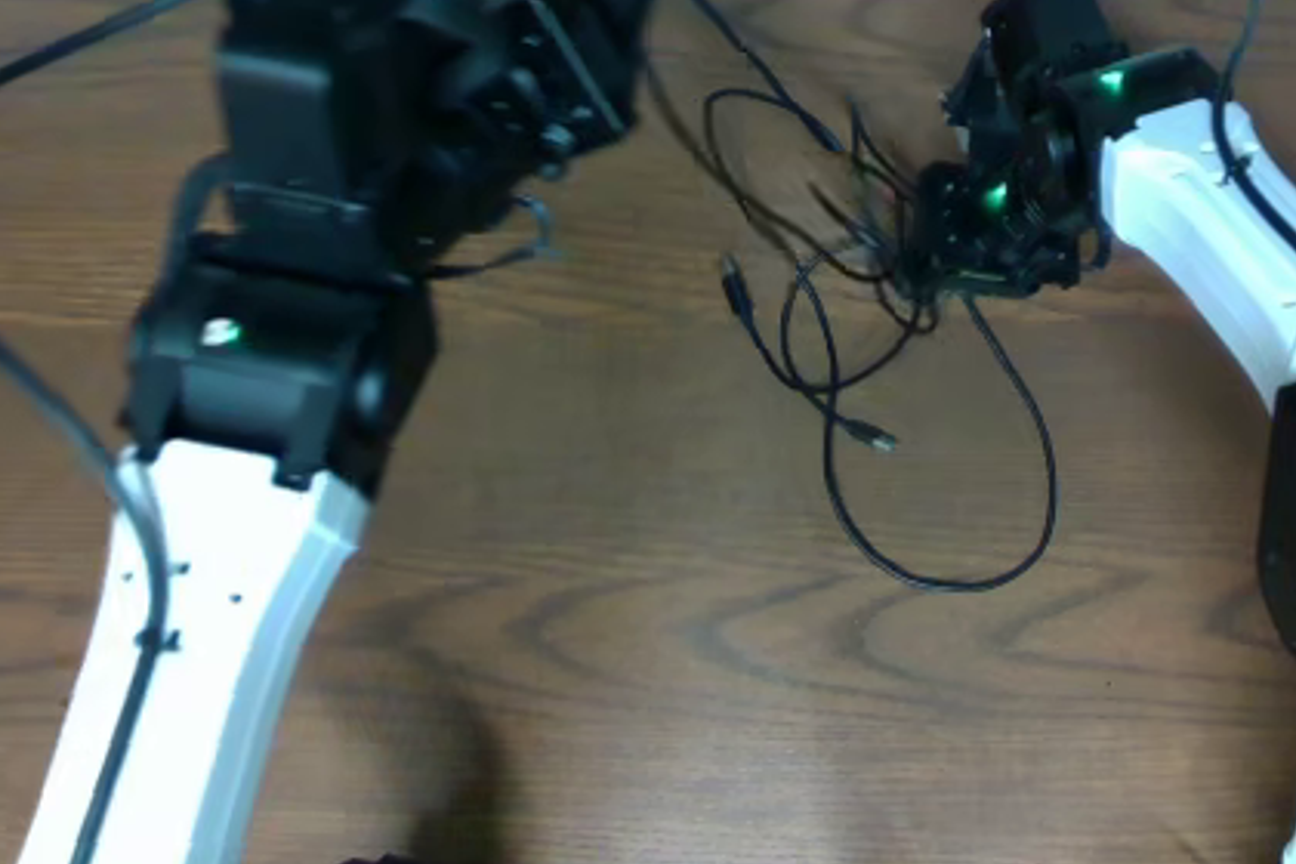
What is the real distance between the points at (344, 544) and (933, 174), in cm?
46.7
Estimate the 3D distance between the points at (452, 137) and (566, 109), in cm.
5.4
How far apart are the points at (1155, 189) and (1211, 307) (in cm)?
5.8
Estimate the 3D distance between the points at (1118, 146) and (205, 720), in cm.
44.4
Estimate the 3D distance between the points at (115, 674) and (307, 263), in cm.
14.5
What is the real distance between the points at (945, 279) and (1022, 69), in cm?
13.5
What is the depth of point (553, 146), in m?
0.55
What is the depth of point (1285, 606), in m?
0.56
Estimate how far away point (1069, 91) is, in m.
0.66
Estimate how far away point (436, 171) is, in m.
0.50
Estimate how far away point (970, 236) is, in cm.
81.5
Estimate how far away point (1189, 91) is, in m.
0.64
